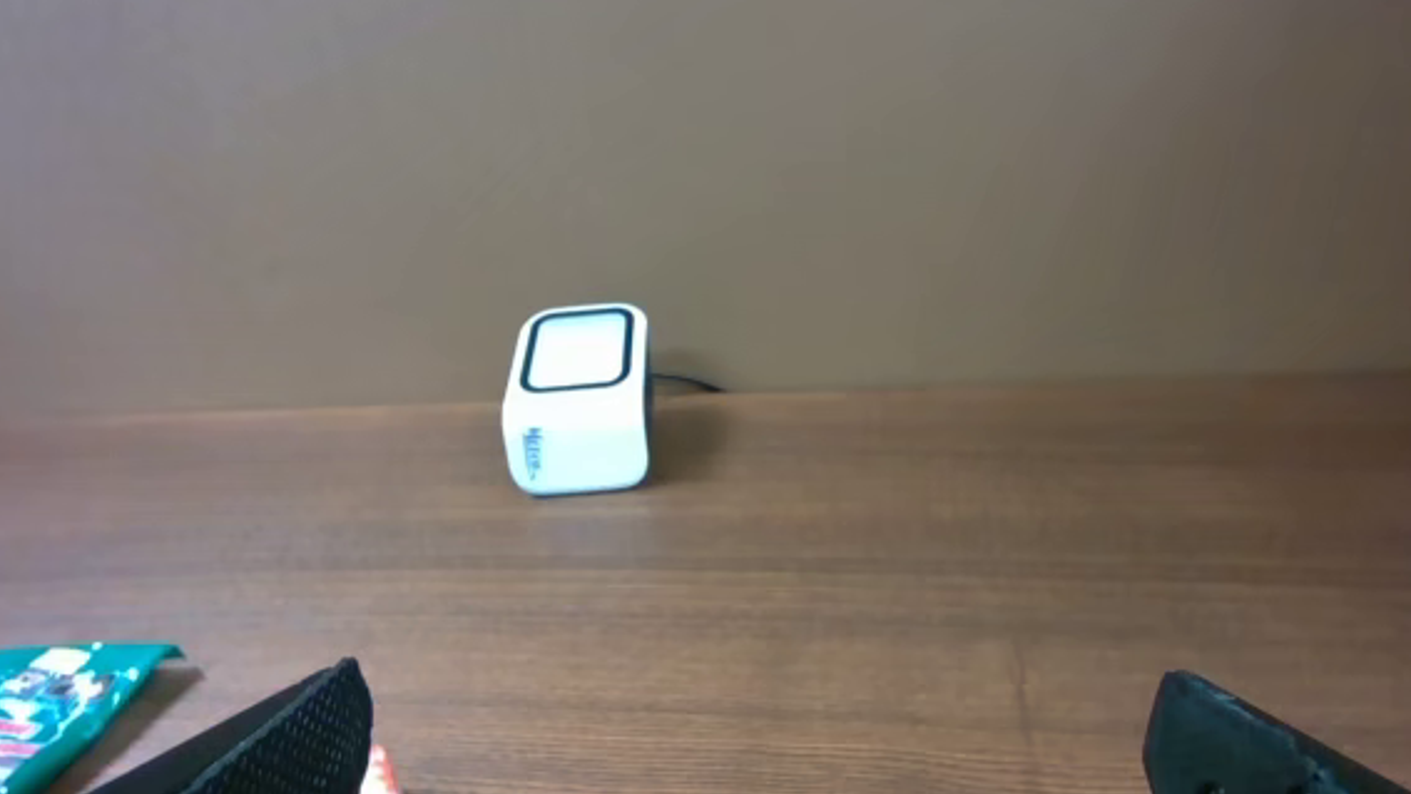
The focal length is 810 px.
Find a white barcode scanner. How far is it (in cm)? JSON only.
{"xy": [576, 404], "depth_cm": 50.2}
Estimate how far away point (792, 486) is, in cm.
50.8
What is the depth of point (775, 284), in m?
0.604
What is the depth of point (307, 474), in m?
0.575
